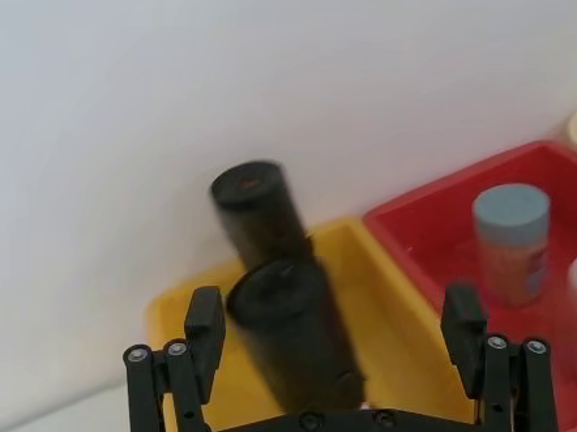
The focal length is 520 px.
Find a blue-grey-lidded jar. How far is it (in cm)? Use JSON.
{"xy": [509, 210], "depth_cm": 36.7}
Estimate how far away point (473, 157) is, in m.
0.45
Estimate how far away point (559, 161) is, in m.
0.44
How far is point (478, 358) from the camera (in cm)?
15.1
